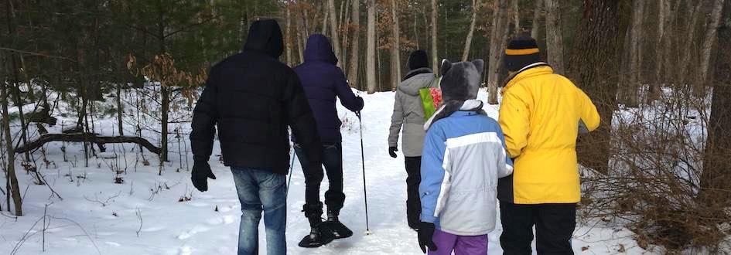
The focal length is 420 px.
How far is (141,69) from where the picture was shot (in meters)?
6.36

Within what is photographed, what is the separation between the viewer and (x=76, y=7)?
5.59 metres

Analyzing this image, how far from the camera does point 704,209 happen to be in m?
3.49

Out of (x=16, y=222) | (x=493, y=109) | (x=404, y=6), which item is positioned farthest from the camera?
(x=404, y=6)

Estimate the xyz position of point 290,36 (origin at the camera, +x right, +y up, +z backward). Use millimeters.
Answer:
(-5087, 6162, -28719)

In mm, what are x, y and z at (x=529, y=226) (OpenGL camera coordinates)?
(1187, -720, -3066)

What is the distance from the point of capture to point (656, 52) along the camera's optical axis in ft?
14.0

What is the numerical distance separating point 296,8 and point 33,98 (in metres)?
19.3

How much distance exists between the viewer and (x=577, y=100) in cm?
290

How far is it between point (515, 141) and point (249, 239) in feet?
6.86

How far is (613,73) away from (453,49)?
37494 mm

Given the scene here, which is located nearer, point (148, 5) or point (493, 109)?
point (148, 5)

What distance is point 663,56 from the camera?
13.8 feet

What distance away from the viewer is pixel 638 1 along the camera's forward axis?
14602 millimetres

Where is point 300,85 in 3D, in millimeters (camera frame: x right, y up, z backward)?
(-485, 315, -3164)

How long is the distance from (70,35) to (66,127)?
3737 millimetres

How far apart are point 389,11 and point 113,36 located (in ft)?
75.1

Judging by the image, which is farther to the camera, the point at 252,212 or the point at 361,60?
the point at 361,60

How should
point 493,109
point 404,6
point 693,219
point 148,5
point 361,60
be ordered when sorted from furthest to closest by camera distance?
1. point 361,60
2. point 404,6
3. point 493,109
4. point 148,5
5. point 693,219

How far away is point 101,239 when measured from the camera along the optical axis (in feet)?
13.6

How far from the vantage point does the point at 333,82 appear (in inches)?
167

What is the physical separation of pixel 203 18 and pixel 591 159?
6468 mm

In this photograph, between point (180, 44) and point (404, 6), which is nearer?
point (180, 44)
